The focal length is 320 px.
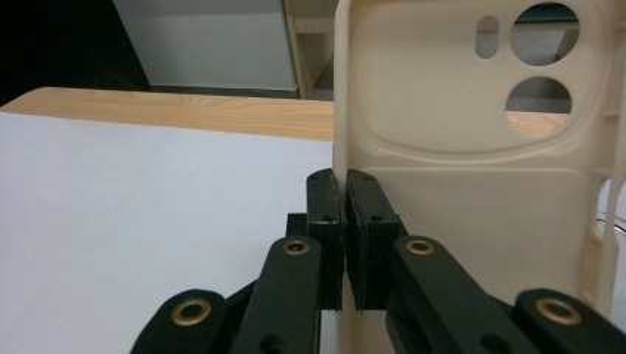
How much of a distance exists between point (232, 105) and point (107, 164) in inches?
5.79

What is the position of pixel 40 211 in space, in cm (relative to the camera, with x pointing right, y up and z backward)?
(-21.7, -2.8, -25.4)

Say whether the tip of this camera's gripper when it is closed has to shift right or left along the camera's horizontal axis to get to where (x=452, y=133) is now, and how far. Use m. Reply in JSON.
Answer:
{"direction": "right", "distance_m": 0.044}

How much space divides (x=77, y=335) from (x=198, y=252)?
2.93 inches

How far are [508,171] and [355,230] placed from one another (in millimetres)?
71

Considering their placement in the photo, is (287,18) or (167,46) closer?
(287,18)

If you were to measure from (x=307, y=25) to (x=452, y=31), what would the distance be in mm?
1285

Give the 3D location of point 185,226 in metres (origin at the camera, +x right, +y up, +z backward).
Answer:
(-0.088, -0.035, -0.223)

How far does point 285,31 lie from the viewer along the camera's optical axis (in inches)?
51.06

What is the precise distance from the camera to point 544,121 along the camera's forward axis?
0.287 meters

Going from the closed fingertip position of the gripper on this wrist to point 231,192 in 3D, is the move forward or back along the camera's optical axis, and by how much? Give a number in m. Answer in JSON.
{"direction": "forward", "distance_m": 0.130}

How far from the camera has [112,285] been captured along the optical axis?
19.5 cm

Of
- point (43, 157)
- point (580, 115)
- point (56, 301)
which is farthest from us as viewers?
point (43, 157)

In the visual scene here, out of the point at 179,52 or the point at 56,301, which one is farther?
the point at 179,52

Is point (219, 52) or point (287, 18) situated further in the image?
point (219, 52)

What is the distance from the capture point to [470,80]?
0.388 feet

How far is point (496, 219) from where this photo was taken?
11.7cm

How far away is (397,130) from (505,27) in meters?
0.054

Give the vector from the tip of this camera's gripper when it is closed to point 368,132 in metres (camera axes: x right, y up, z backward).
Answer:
(0.013, 0.024, -0.013)

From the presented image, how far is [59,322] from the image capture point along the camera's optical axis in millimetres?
182

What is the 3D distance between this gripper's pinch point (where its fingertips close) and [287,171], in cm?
14.2

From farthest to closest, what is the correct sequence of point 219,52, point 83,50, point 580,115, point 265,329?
point 219,52
point 83,50
point 580,115
point 265,329

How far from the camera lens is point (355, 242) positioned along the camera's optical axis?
0.269ft

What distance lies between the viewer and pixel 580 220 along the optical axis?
113 mm

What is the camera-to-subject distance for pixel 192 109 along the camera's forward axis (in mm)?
382

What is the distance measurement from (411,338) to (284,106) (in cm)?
31.6

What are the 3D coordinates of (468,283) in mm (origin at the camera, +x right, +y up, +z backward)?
(29, -20, -59)
